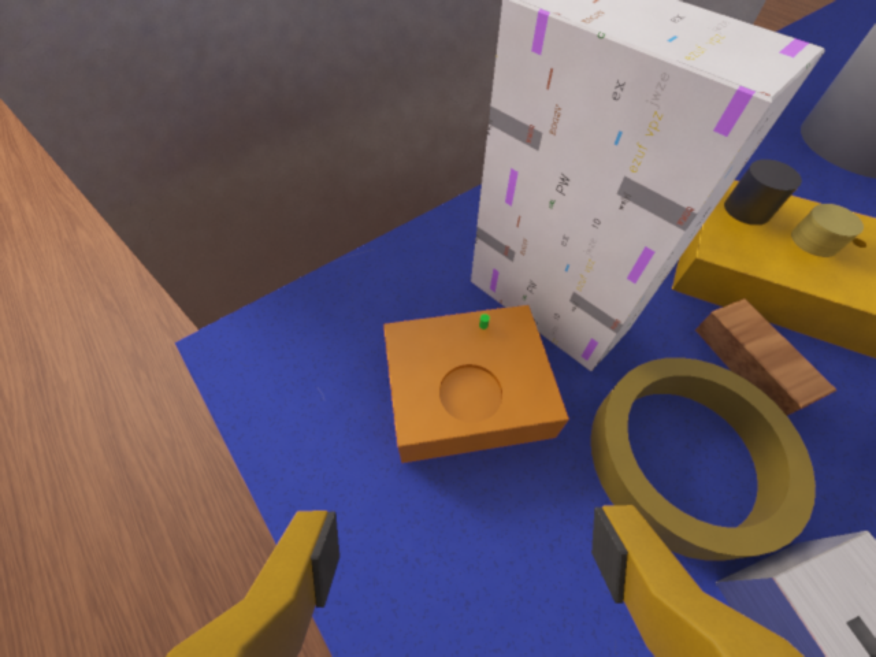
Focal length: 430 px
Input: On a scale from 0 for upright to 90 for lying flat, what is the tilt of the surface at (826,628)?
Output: 90°
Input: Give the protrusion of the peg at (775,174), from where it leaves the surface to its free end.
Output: 29 millimeters
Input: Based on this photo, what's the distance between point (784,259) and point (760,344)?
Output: 65 millimeters
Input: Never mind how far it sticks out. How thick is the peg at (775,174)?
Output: 30 millimeters
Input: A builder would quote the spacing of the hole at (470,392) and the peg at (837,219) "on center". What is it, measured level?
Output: 250 millimeters
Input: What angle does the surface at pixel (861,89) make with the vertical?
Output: 1°
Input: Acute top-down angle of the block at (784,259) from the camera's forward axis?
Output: 65°
